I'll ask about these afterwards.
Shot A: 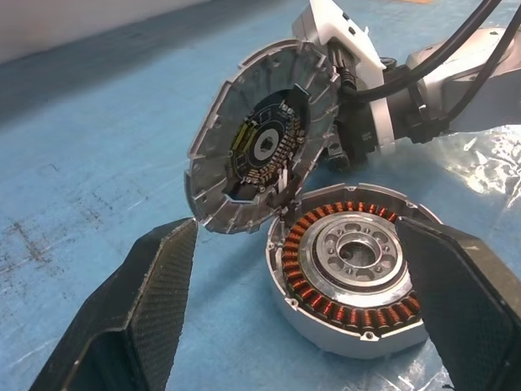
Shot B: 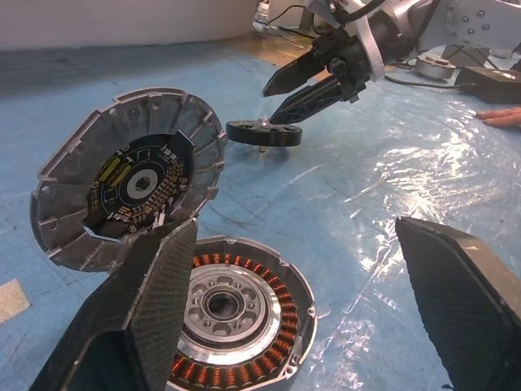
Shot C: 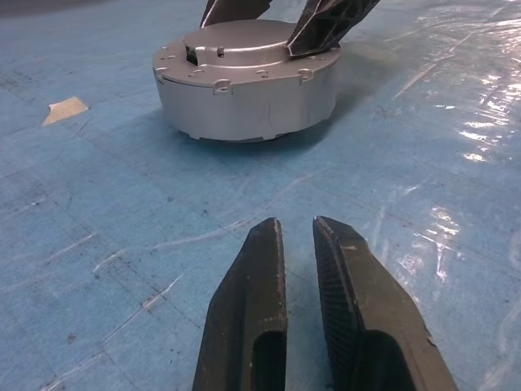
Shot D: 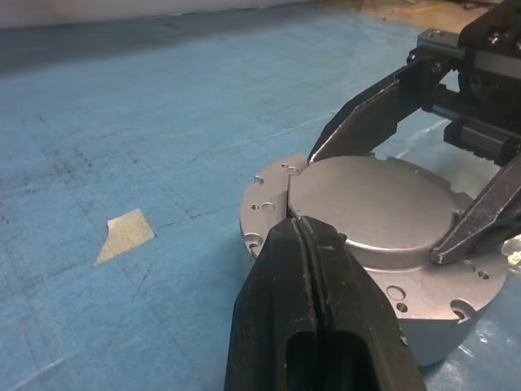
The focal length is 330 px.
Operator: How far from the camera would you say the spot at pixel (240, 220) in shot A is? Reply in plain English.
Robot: 16.2 cm or so.
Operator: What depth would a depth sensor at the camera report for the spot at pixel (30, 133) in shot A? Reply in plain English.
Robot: 34.6 cm, roughly.
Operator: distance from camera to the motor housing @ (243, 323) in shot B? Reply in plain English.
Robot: The depth is 16.5 cm.
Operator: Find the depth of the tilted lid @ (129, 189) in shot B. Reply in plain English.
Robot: Somewhere near 14.9 cm.
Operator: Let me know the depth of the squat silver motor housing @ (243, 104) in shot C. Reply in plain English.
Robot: Looks like 14.2 cm.
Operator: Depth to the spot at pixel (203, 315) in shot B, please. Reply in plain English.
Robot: Roughly 16.1 cm.
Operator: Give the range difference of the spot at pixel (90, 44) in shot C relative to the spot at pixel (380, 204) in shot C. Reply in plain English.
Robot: It's 18.4 cm deeper.
